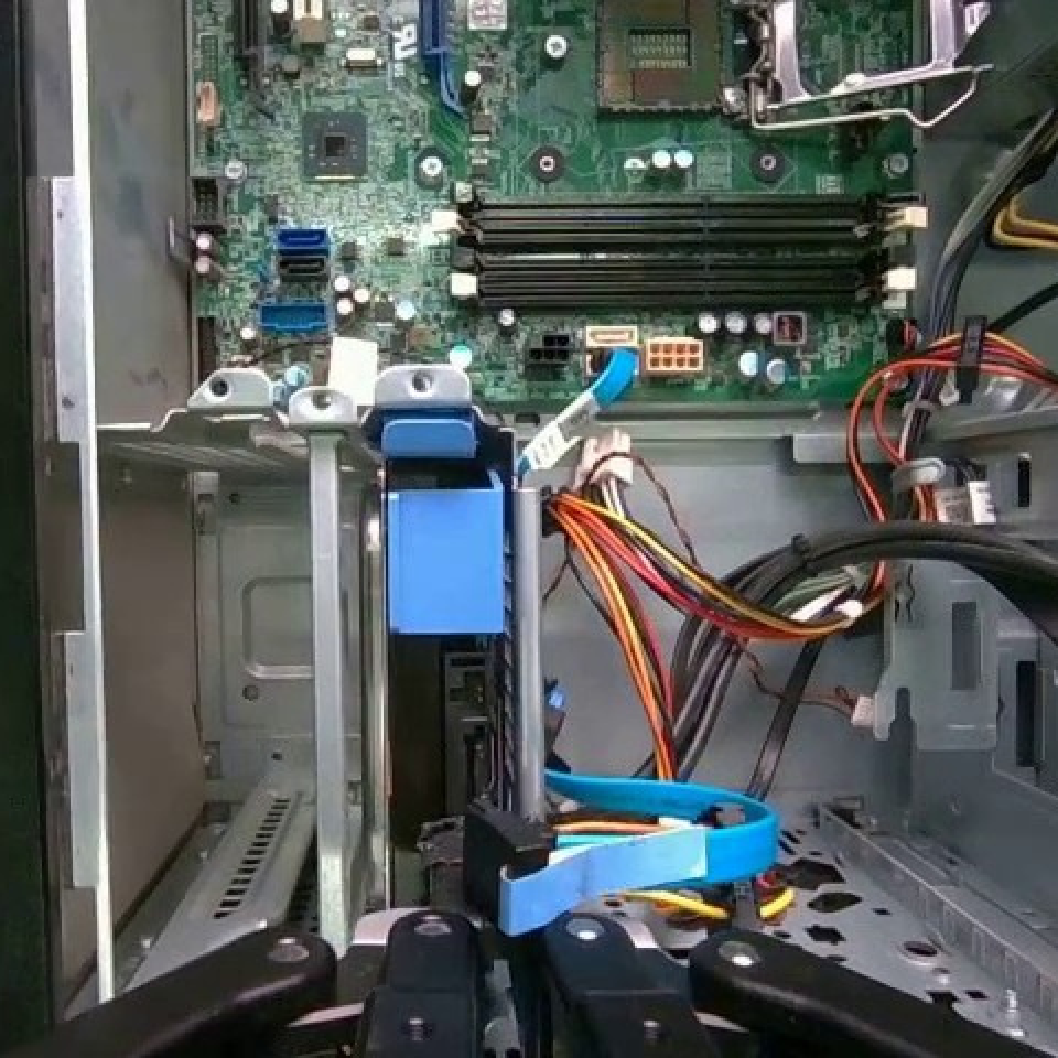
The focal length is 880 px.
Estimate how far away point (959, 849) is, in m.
0.284
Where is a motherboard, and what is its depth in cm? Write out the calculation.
Location: (503, 188)
Edge pixels: (192, 204), (907, 204)
Apparent size = 907 - 192 = 715 px
True size ≈ 23.9 cm
Depth = focal length * true size / apparent size = 880 * 23.9 / 715 = 29.4 cm
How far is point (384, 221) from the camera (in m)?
0.301
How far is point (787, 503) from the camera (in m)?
0.316
